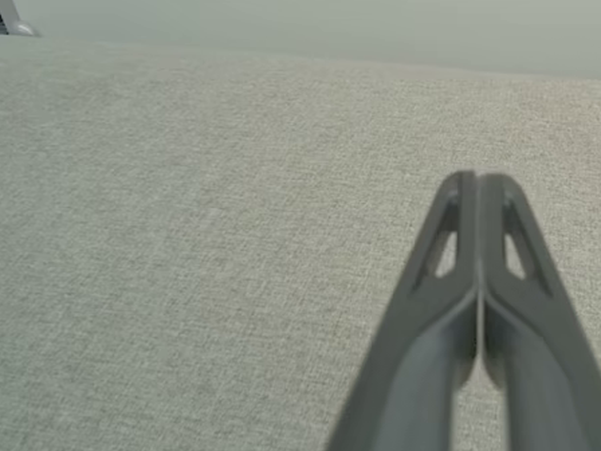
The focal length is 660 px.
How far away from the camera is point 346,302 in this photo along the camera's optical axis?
293mm

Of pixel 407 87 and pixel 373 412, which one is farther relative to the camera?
pixel 407 87

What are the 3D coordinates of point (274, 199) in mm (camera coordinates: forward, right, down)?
(353, -13, -14)

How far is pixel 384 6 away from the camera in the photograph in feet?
2.273

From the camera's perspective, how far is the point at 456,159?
0.359 meters

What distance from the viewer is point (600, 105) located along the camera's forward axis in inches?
15.65

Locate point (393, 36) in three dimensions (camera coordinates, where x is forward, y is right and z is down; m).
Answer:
(0.713, 0.099, -0.208)

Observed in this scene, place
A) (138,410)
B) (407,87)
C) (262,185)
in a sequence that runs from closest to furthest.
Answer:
(138,410)
(262,185)
(407,87)

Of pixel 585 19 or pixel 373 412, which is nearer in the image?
pixel 373 412

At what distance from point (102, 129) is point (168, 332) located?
18.0 centimetres

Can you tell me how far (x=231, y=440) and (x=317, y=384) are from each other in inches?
1.38

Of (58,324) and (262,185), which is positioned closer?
(58,324)

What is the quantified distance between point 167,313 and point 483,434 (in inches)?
5.61

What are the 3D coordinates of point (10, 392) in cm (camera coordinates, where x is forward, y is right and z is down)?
(29.2, -10.8, 6.2)

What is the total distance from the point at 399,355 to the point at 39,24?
950mm

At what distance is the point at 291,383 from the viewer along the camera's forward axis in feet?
0.883

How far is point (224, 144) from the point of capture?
39.9cm

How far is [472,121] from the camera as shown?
0.392 m

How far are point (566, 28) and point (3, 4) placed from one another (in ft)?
2.354

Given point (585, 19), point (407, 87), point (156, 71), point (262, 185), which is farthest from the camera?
point (585, 19)

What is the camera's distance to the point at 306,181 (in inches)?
14.21

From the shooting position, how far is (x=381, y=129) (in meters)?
0.396

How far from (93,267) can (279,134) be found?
0.416ft
